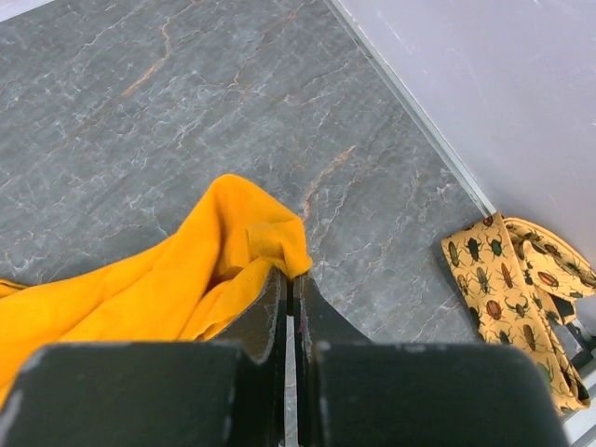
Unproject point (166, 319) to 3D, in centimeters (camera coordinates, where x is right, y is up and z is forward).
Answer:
(-11.3, -8.3, 31.6)

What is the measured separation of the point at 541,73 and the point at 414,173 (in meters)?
0.156

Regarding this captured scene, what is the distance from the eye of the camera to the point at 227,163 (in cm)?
42.6

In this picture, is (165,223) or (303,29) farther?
(303,29)

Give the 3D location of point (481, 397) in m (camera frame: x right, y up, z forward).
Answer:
(0.016, -0.015, 0.031)

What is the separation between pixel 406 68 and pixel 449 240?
246 mm

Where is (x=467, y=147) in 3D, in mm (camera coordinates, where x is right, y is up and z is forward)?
(217, 98, 461)

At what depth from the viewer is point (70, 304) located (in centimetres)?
33.5

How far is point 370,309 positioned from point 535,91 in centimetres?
27.1

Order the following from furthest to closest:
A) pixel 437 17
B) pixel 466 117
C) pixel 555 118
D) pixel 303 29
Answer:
1. pixel 303 29
2. pixel 466 117
3. pixel 437 17
4. pixel 555 118

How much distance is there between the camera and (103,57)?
1.468 feet

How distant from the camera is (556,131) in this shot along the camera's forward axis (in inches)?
13.71

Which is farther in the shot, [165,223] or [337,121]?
[337,121]

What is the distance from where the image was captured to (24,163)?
0.410m

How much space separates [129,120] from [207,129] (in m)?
0.092

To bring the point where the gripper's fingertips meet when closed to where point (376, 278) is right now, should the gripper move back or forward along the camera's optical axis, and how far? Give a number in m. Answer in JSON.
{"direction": "forward", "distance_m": 0.256}

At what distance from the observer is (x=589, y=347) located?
1.347ft

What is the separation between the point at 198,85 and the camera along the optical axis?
44.7 centimetres

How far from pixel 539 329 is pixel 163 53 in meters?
0.529

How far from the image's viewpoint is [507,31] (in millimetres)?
338

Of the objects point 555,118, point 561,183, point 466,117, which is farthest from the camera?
point 466,117

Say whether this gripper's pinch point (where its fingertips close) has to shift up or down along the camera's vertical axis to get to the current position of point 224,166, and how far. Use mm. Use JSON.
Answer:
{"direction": "up", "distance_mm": 88}

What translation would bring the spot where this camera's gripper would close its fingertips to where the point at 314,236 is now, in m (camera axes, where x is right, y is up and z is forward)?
(0.022, 0.008, 0.263)

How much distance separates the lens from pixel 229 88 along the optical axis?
448mm

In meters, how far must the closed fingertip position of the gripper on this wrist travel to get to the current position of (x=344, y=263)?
0.265

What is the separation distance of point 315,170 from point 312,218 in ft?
0.190
